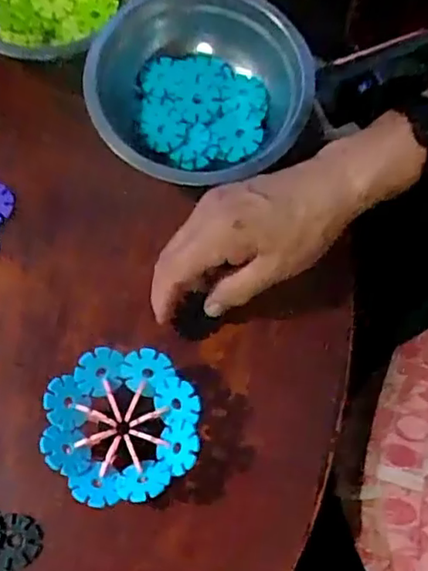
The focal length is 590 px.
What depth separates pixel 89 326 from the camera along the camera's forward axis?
0.392m

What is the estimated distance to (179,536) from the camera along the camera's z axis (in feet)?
1.122

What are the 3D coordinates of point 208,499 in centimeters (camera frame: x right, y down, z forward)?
(-0.3, 13.3, 35.0)

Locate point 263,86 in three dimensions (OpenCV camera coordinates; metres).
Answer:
(0.032, -0.134, 0.439)

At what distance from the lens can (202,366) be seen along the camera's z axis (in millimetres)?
381

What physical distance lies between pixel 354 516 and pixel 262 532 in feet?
0.290

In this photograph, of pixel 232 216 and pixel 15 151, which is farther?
pixel 15 151

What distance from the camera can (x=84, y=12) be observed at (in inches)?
17.70

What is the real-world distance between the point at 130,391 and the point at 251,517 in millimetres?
108

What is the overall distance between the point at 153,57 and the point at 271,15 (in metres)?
0.083

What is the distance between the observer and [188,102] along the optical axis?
42.9 centimetres

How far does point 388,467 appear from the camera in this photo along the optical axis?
33.1cm

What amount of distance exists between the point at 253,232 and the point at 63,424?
6.08 inches

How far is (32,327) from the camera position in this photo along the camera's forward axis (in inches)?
15.24

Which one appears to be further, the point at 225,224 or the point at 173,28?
the point at 173,28

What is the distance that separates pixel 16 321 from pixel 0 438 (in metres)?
0.079

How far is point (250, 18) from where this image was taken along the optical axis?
427mm

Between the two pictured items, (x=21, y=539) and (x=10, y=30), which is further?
(x=10, y=30)

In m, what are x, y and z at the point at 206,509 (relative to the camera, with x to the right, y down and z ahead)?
(-0.004, 0.139, 0.348)

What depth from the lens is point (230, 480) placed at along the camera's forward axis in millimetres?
356

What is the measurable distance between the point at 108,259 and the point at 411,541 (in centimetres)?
25.8
